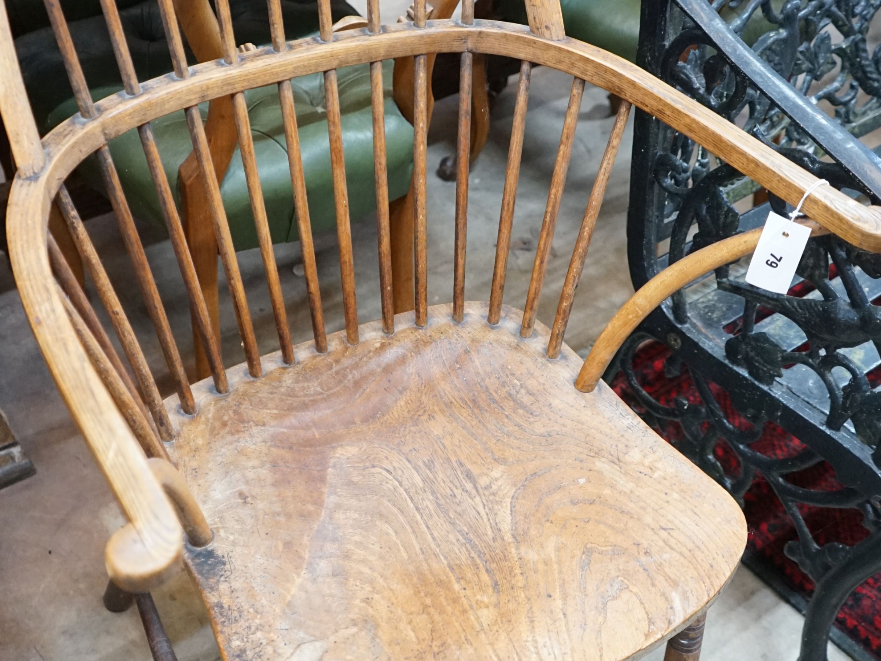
the light wood arm rest located at 656,299 depth from viewpoint:
1.37 m
